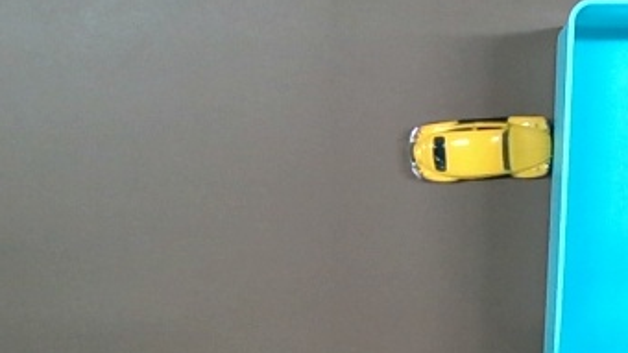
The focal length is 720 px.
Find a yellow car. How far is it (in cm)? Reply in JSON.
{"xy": [514, 145], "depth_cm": 53.5}
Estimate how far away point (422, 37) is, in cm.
54.8
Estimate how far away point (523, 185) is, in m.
0.568
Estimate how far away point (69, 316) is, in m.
0.601
